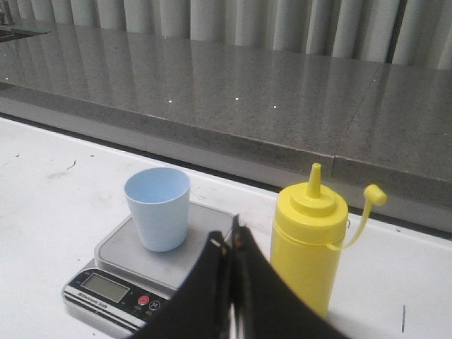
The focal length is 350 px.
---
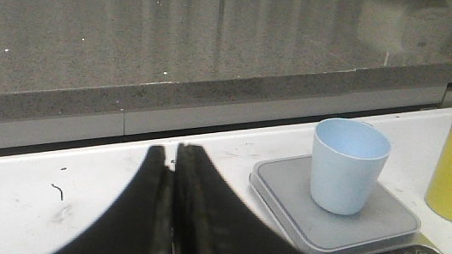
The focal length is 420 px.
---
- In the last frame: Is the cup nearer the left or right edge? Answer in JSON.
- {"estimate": "right"}
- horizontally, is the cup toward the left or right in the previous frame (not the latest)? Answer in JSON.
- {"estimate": "left"}
